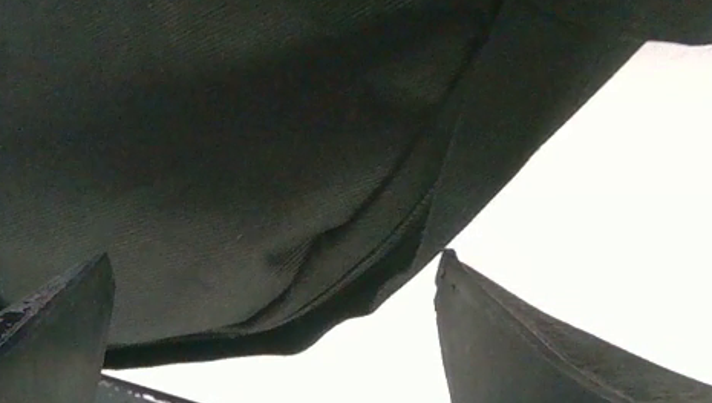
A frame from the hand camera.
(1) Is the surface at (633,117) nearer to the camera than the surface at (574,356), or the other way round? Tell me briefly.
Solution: The surface at (574,356), it seems.
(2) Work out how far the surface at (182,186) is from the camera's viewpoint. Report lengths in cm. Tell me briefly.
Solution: 18.7 centimetres or so.
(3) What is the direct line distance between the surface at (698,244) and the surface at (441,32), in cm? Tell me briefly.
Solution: Somewhere around 11.1 centimetres.
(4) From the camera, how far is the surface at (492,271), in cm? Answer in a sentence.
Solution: That's 23.9 centimetres.
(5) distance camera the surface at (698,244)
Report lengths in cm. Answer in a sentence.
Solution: The surface at (698,244) sits about 20.0 centimetres away.
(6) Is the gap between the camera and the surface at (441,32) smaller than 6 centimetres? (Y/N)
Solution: N
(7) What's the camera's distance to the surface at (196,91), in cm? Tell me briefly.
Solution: Roughly 17.2 centimetres from the viewpoint.
